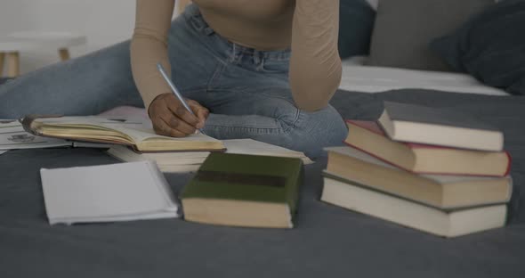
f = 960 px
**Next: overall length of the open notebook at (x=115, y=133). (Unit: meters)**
0.29

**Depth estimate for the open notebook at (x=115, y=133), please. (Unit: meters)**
1.36

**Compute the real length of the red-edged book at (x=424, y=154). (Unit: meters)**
0.19

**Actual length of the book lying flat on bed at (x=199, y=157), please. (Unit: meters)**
0.27

